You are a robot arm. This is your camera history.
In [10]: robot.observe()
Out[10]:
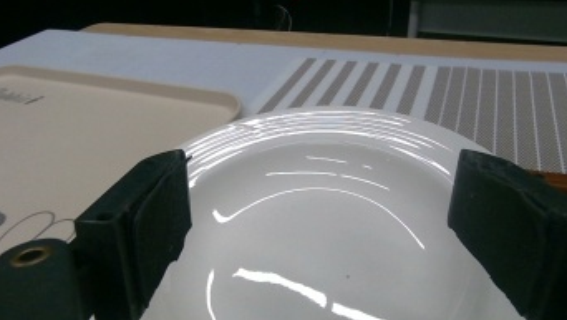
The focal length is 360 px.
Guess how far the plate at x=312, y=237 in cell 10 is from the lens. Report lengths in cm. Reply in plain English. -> Roughly 19.3cm from the viewpoint.
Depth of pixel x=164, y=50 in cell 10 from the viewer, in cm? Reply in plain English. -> Close to 47.0cm.
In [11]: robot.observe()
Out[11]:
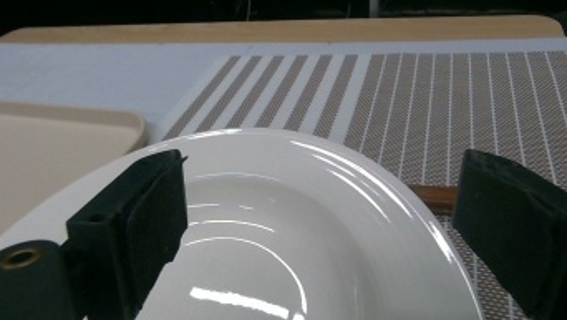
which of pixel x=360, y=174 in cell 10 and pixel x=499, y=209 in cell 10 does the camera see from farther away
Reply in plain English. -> Pixel x=360, y=174 in cell 10 is further.
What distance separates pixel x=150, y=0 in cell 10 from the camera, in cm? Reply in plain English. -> Looks like 125.7cm.
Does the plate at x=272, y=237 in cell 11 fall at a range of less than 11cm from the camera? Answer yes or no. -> No.
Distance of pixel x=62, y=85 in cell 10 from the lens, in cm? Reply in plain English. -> 41.3cm, roughly.
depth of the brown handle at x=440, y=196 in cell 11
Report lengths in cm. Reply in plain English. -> Approximately 17.6cm.
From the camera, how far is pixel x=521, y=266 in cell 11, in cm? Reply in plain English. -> The camera is 7.6cm from pixel x=521, y=266 in cell 11.
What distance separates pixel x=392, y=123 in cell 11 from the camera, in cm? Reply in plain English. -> Somewhere near 23.6cm.
